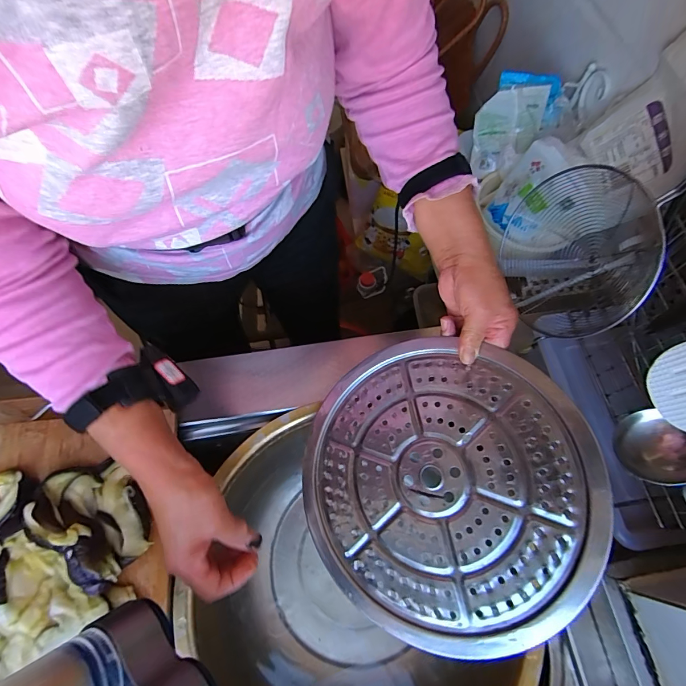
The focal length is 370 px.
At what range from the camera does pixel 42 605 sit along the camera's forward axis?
355mm

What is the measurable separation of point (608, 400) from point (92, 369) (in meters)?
0.526

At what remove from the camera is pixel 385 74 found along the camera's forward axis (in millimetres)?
349

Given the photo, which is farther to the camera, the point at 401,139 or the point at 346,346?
the point at 346,346

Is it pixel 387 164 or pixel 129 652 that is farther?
pixel 387 164

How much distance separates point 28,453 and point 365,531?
1.283 ft

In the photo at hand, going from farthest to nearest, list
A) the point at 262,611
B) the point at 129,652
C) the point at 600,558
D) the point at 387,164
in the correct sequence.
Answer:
the point at 262,611 → the point at 387,164 → the point at 600,558 → the point at 129,652

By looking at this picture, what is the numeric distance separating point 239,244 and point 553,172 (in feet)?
1.427

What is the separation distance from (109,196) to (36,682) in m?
0.311

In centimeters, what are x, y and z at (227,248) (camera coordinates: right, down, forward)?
(-12.0, -9.7, 38.4)

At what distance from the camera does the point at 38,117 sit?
0.178 meters

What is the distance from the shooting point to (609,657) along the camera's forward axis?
373 millimetres

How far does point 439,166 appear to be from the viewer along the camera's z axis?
0.367m

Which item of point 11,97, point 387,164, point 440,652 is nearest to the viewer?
point 11,97

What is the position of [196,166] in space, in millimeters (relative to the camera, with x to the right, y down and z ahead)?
(-100, -121, 254)

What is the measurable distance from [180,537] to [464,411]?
0.921ft

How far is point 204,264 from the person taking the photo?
0.390 meters

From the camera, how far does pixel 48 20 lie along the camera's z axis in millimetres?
157

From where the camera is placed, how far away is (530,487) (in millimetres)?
331

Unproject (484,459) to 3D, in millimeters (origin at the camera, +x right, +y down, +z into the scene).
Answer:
(134, 110, 352)

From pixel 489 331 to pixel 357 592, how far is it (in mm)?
290

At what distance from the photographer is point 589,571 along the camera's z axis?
29.4 cm
